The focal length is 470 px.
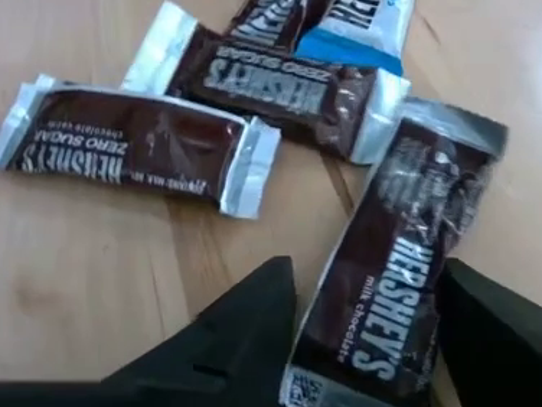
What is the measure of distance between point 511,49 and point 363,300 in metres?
0.113

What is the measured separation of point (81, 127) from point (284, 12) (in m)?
0.071

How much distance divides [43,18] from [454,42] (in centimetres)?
14.0

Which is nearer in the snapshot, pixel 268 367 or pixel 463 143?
pixel 268 367

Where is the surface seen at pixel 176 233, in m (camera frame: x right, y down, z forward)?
(-0.023, 0.007, 0.120)

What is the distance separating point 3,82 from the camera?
151 mm

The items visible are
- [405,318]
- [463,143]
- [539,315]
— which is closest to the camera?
[539,315]

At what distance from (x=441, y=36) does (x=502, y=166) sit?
0.057 metres

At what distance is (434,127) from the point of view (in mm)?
117

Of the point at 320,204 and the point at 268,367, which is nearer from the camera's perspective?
the point at 268,367

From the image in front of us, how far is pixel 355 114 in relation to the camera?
130 millimetres

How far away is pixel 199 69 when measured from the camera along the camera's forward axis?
5.50 inches

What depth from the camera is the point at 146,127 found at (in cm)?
12.6

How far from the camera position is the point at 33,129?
0.132 metres

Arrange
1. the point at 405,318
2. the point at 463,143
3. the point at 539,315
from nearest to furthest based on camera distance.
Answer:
the point at 539,315, the point at 405,318, the point at 463,143

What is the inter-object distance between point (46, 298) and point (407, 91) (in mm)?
108

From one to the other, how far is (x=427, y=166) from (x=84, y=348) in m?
0.088

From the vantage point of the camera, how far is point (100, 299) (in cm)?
11.2

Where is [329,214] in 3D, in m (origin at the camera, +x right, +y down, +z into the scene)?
(0.015, 0.003, 0.121)

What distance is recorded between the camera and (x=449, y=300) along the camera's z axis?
0.093 meters

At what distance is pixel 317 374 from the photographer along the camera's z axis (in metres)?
0.092

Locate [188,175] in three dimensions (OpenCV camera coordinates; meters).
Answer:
(-0.020, -0.007, 0.119)
